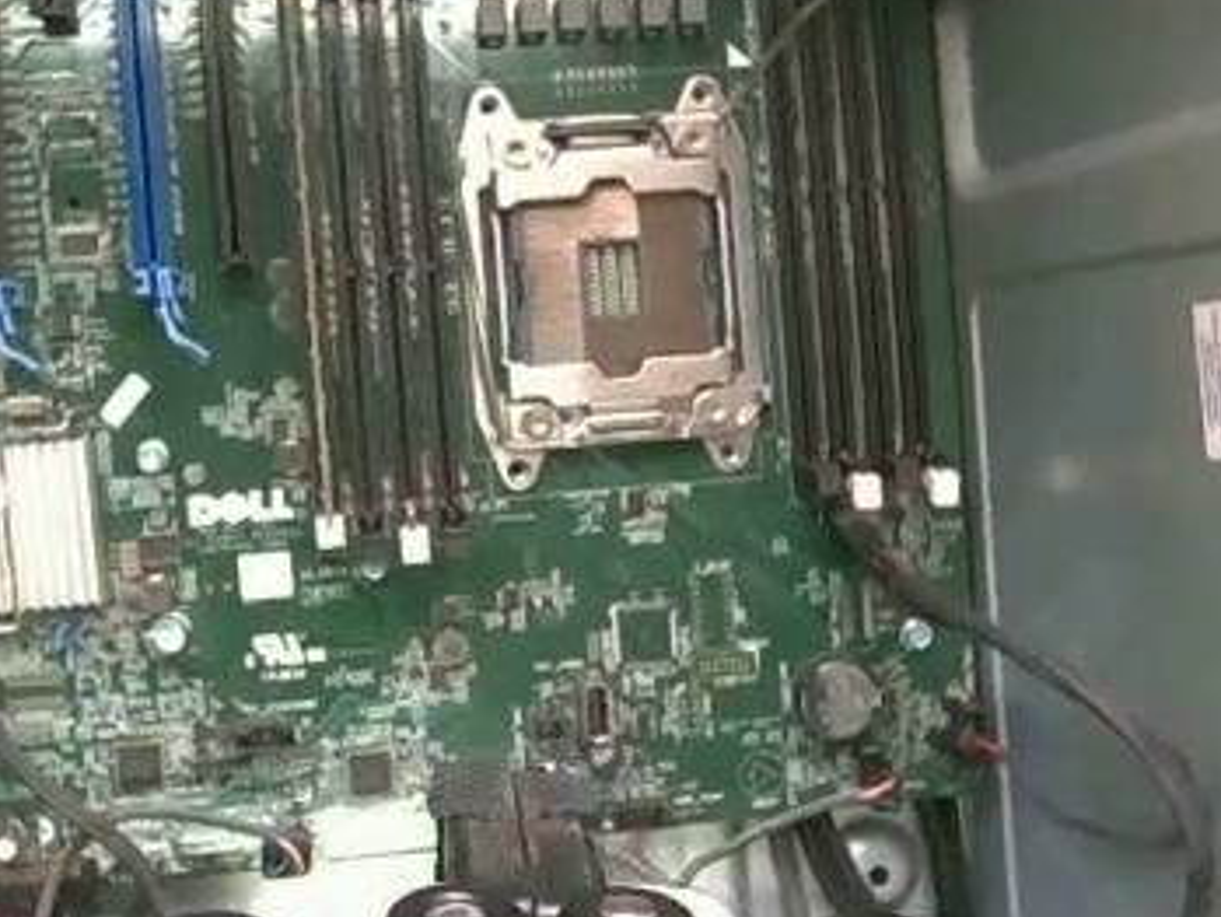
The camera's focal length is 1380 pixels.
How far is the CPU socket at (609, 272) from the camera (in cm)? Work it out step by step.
Actual size ≈ 8.4 cm
Edge pixels: (597, 118), (624, 442)
Size in pixels = √((624 − 597)² + (442 − 118)²) = 325 px
Depth = focal length × actual size / size in pixels = 1380 × 8.4 / 325 = 35.7 cm
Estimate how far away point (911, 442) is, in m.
0.361
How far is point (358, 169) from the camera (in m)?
0.353
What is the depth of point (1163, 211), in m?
0.277
